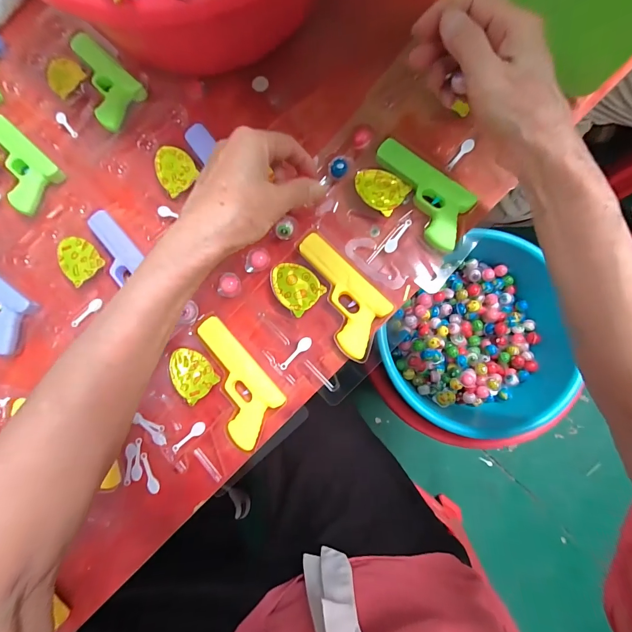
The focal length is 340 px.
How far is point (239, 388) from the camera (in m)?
0.307
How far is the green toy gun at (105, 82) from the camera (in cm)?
37.0
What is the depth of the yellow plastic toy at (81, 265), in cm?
34.5
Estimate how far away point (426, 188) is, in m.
0.319
